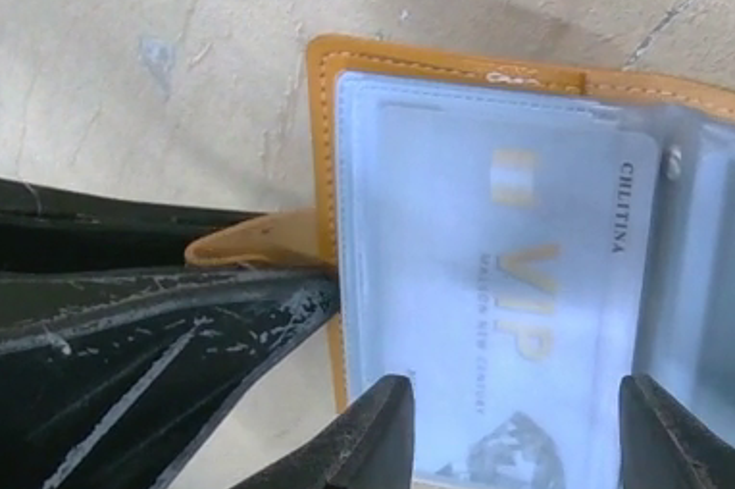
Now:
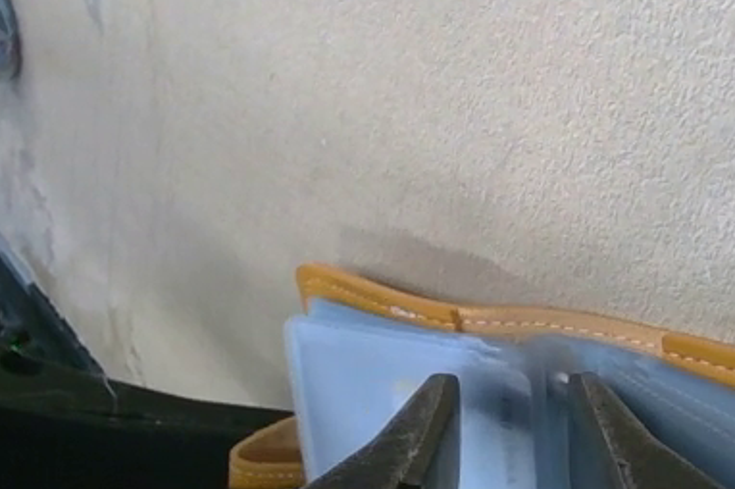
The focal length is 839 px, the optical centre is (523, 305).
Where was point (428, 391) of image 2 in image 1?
on the gripper
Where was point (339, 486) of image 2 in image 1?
on the gripper
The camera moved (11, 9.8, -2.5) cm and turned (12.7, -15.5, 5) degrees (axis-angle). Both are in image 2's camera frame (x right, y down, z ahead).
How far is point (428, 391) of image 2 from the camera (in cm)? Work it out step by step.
Same point in image 1: it moves with the camera, so can't triangulate
Estimated depth: about 13.2 cm
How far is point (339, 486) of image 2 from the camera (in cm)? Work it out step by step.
Same point in image 1: it moves with the camera, so can't triangulate
Estimated depth: about 9.3 cm
